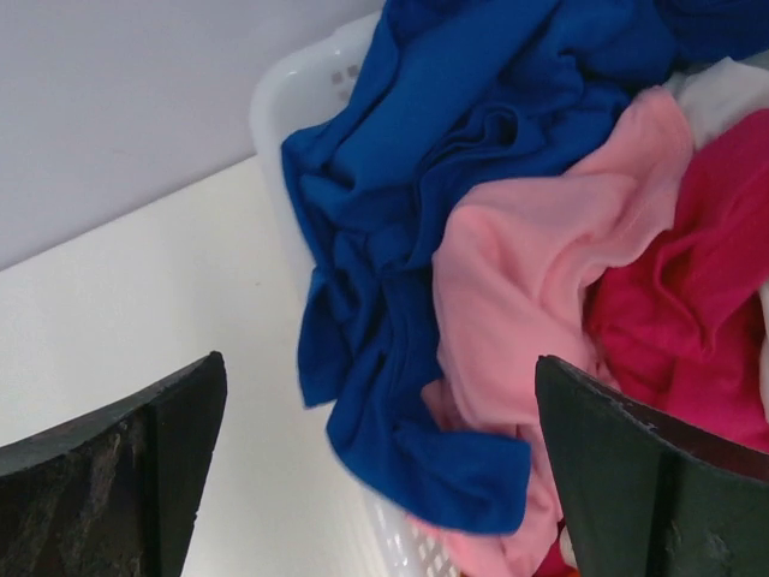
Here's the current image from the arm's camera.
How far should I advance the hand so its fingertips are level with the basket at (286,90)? 19.2 cm
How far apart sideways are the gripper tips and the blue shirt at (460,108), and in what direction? 3.7 cm right
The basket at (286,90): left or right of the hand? left
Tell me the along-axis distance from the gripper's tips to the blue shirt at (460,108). 14.7 cm
